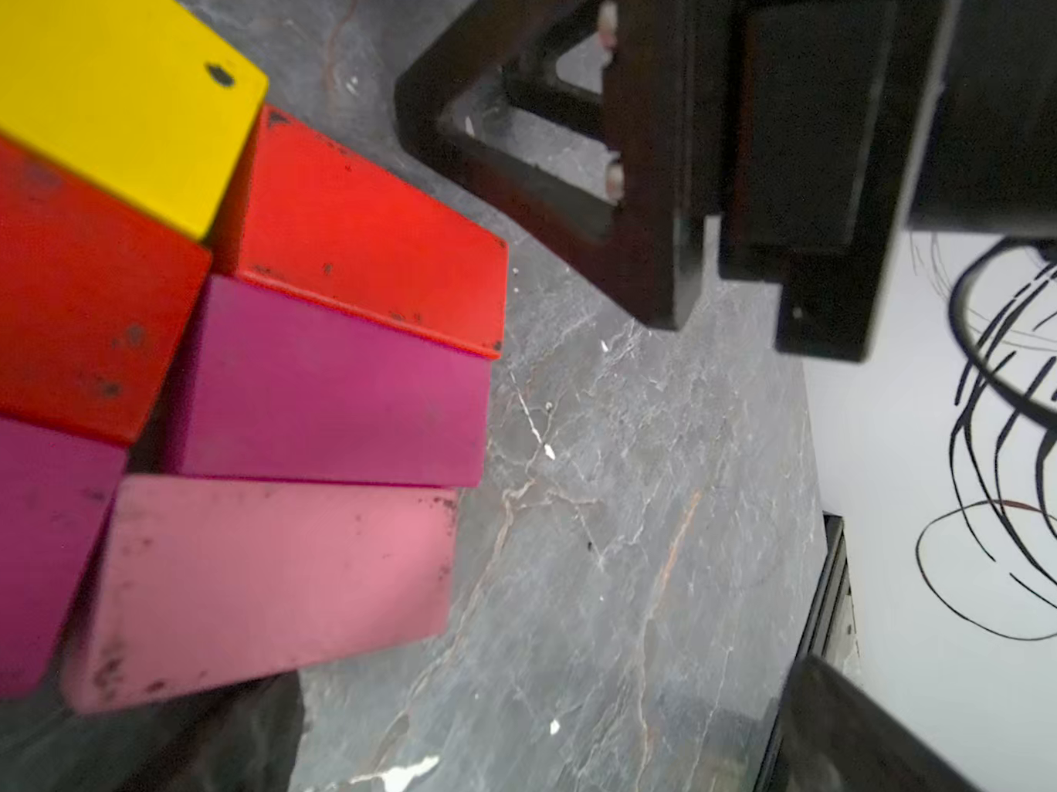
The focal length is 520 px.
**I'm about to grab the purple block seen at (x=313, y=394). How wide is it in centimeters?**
roughly 3 cm

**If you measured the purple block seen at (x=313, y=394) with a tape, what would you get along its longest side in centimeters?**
6 cm end to end.

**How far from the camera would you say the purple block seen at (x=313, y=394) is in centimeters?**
The depth is 9 cm.

